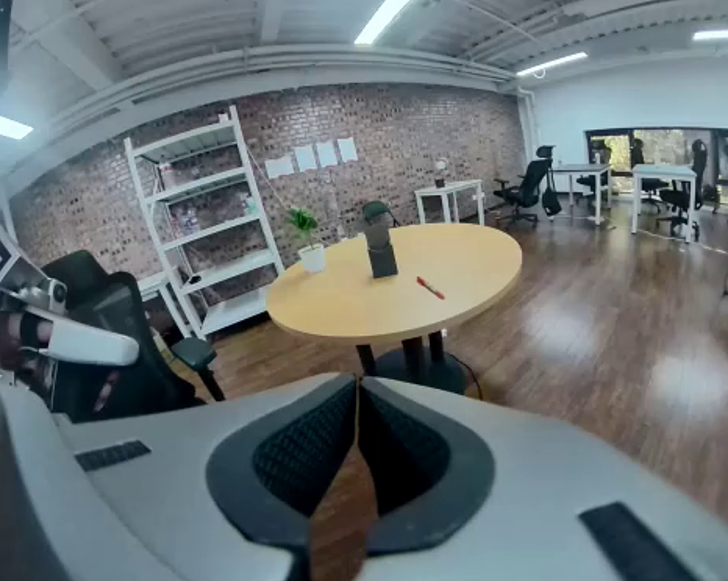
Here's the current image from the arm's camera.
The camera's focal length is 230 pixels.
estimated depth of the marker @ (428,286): 62cm
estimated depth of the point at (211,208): 212cm
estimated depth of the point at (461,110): 307cm
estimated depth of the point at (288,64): 173cm
